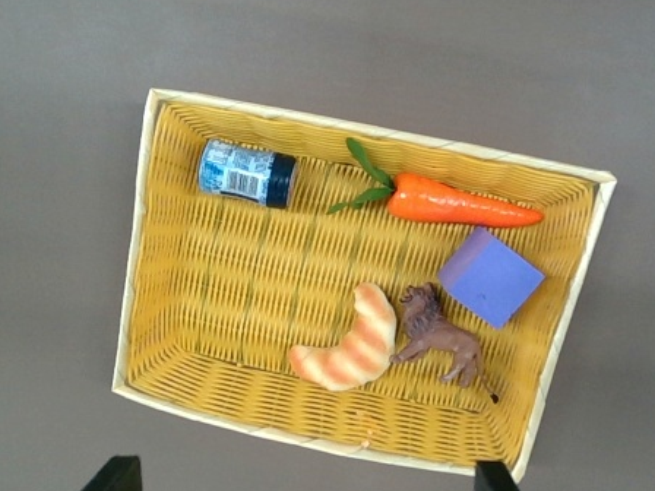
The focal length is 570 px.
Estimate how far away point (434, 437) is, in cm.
46.1
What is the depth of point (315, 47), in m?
0.459
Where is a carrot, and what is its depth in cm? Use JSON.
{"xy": [424, 199], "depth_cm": 43.8}
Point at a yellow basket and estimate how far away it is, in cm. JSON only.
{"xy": [236, 279], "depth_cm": 49.1}
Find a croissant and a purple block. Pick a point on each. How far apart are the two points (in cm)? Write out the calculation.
Croissant: pixel (339, 367), depth ≈ 45.9 cm
Purple block: pixel (486, 275), depth ≈ 43.2 cm
Gap across the image ≈ 13.5 cm
Depth gap = 45.9 - 43.2 = 2.7 cm
Total distance = √(gap across the image² + depth gap²) = √(13.5² + 2.7²) = 13.8 cm
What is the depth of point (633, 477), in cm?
52.8
